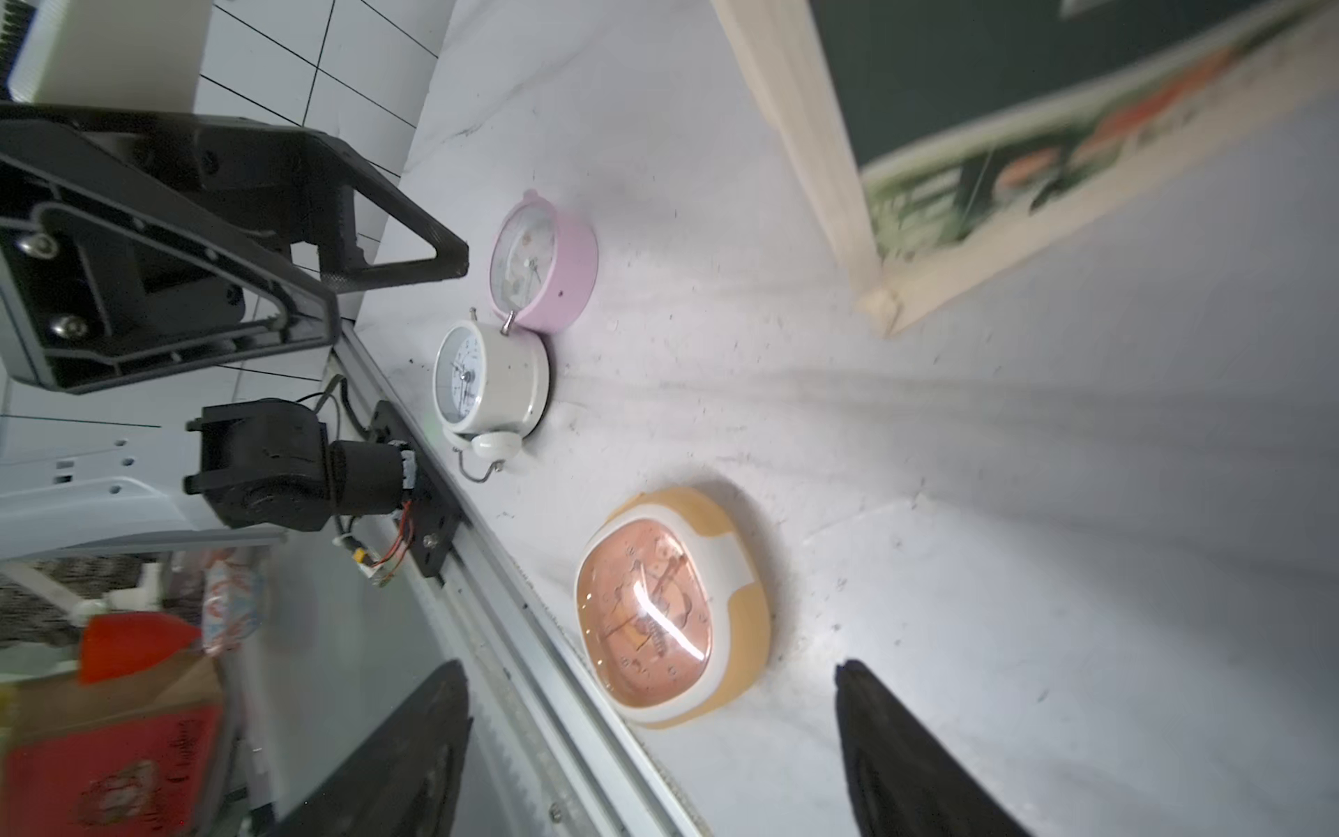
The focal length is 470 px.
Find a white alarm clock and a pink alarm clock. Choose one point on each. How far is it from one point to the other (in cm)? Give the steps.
White alarm clock: at (490, 373), depth ≈ 30.5 cm
Pink alarm clock: at (546, 254), depth ≈ 32.7 cm
Gap across the image ≈ 8.5 cm
Depth gap = 32.7 - 30.5 = 2.2 cm
Total distance = √(gap across the image² + depth gap²) = √(8.5² + 2.2²) = 8.8 cm
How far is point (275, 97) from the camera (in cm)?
49.4
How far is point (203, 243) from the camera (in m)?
0.129
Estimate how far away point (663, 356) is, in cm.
28.5
